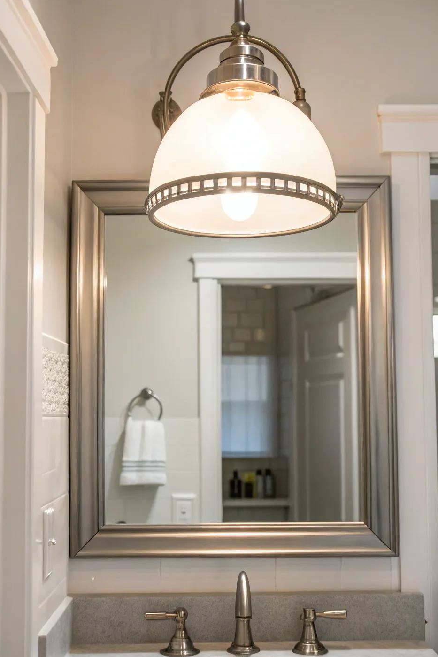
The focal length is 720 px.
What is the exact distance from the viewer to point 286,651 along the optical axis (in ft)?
5.04

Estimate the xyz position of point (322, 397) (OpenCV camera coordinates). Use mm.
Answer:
(245, 162, 1706)

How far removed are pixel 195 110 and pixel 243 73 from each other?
0.09m

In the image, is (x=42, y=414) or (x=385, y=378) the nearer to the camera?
(x=42, y=414)

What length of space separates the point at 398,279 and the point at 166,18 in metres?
0.86

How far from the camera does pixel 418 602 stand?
163 centimetres

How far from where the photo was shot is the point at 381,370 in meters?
1.69

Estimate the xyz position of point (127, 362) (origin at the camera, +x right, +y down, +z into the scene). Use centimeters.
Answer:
(-21, 8, 169)

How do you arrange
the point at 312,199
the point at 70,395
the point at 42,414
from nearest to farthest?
the point at 312,199 → the point at 42,414 → the point at 70,395

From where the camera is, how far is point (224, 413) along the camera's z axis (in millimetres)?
1688

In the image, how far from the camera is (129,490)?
5.47 feet

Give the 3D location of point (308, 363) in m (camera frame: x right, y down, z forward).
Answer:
(0.21, 0.08, 1.72)

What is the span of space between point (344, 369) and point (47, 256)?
2.42ft

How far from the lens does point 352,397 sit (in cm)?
172

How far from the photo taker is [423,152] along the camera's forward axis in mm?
1747

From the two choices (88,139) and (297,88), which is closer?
(297,88)

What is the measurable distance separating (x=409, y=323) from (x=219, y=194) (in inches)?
33.4

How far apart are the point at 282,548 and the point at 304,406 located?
33 cm

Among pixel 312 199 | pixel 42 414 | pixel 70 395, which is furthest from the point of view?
pixel 70 395

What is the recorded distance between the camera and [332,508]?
169 centimetres

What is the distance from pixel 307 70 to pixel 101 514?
117 cm

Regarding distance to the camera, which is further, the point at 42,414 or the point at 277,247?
the point at 277,247

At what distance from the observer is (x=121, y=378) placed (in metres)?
1.69
